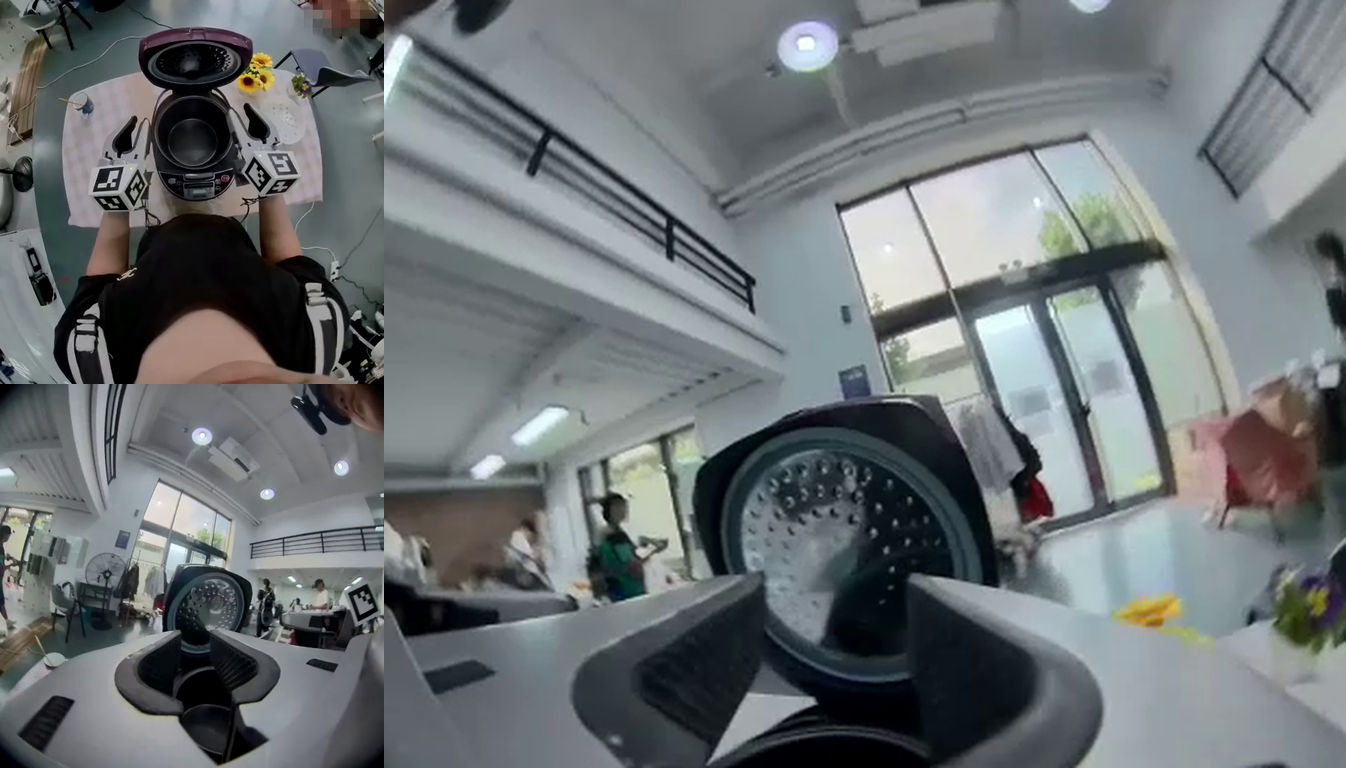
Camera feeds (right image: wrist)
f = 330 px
Work out how far the point at 953,229 is from the camera's viewpoint. Answer in feet. A rough figure will do. Number only.
12

What's the difference between how far the point at 658,490 is and how far the lid @ 835,513 is from the camera in feet? A rough figure will do. Number only.
12

distance camera the point at 1024,515
Answer in feet. A rough figure will do. Number only.
9

Please estimate how far the point at 658,490 lies from the lid @ 835,513. Answer in feet. A rough figure will do. Number only.
16

the depth at the point at 908,303 in feet? A rough figure will do. Number only.
12

